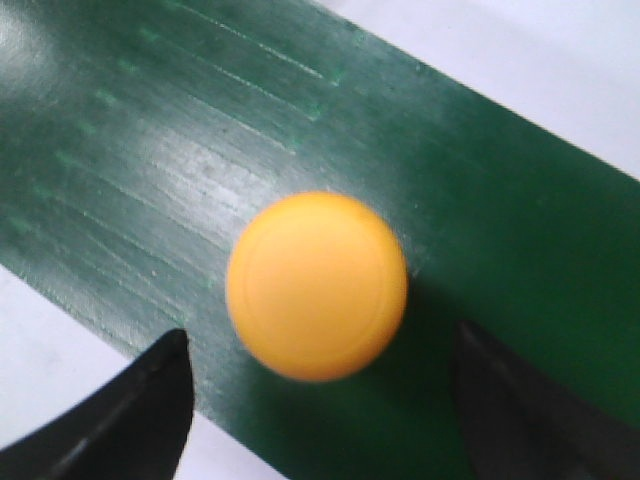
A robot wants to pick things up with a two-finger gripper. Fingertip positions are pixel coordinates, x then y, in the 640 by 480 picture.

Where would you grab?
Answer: [[310, 404], [337, 168]]

